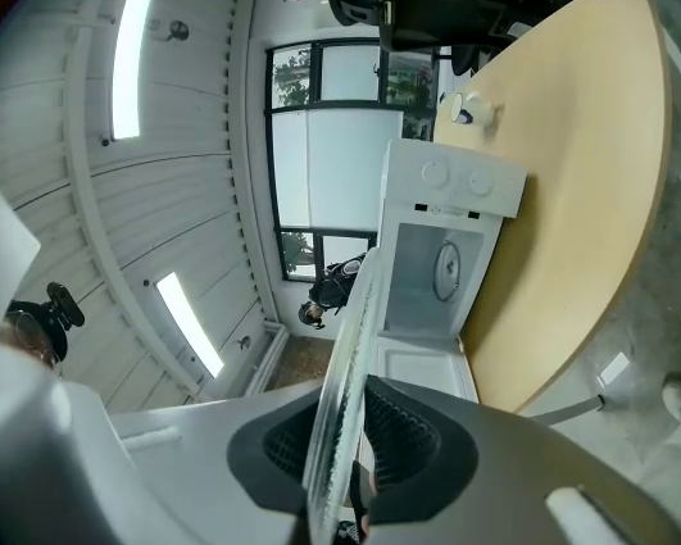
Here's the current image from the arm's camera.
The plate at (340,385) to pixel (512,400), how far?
14.0 inches
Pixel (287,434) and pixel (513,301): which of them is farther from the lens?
pixel (513,301)
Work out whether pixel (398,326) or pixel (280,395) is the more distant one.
pixel (398,326)
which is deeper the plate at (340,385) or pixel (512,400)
pixel (512,400)
